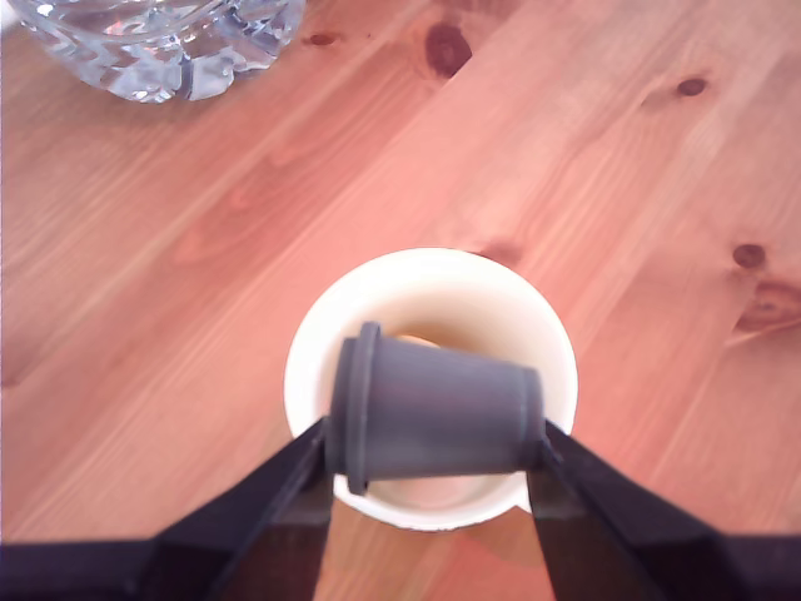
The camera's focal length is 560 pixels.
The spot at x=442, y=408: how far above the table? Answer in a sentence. It's 0.118 m up.
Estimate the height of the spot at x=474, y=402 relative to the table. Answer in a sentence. It's 0.118 m up.
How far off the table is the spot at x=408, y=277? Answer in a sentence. Its height is 0.073 m.
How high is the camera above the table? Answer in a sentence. It's 0.232 m up.
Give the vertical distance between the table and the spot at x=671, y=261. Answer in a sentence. It's 0.000 m up.
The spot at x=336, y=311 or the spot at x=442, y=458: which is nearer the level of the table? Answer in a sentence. The spot at x=336, y=311 is lower.
